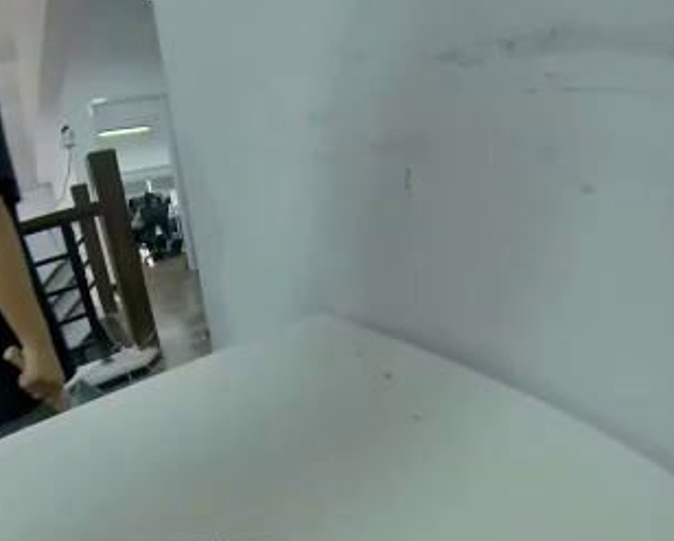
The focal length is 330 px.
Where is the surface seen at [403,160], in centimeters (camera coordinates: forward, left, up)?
(37.0, -7.1, 11.4)

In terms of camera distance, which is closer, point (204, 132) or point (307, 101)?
point (307, 101)

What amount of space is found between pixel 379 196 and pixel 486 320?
0.569ft

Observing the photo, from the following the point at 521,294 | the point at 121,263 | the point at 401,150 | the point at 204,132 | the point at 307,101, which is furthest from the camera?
the point at 121,263

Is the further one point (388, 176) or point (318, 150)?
point (318, 150)

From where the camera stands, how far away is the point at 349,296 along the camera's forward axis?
1.485ft

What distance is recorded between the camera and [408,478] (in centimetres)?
20.8

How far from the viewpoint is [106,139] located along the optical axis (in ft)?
11.427

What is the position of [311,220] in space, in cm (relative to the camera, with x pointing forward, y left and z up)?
(47.6, 3.3, 7.0)

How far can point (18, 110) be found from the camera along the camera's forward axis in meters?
2.846

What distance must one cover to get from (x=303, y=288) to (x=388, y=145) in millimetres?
235

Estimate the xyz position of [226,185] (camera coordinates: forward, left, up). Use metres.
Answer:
(0.606, 0.194, 0.165)

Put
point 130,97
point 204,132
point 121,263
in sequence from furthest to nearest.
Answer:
point 130,97
point 121,263
point 204,132

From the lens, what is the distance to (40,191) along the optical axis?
10.526ft

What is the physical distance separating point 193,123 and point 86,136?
393.0 centimetres

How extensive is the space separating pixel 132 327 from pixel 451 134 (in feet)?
6.606

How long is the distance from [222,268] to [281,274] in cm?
19.8

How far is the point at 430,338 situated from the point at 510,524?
219 mm

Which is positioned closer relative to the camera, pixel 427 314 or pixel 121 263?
pixel 427 314

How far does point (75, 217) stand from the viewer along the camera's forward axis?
144.2 centimetres

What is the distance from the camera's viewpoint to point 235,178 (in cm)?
58.2

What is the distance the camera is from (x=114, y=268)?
1.616m

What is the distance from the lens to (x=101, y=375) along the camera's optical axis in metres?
1.660
